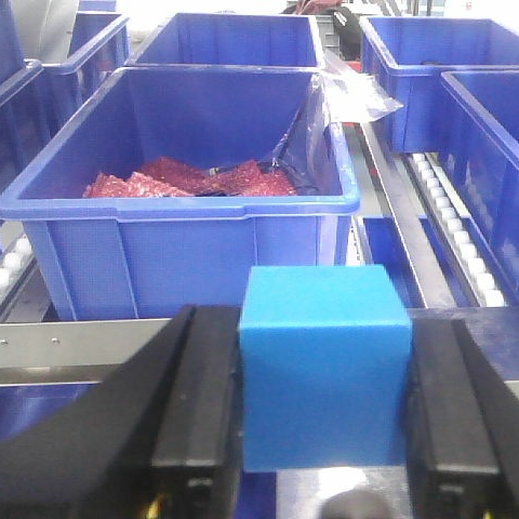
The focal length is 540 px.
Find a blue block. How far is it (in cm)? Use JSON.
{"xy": [324, 362], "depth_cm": 10.6}
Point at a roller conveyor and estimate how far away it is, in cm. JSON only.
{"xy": [452, 216], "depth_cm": 84.8}
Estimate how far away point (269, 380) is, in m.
0.107
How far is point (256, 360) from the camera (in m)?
0.105
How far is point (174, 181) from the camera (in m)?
0.819
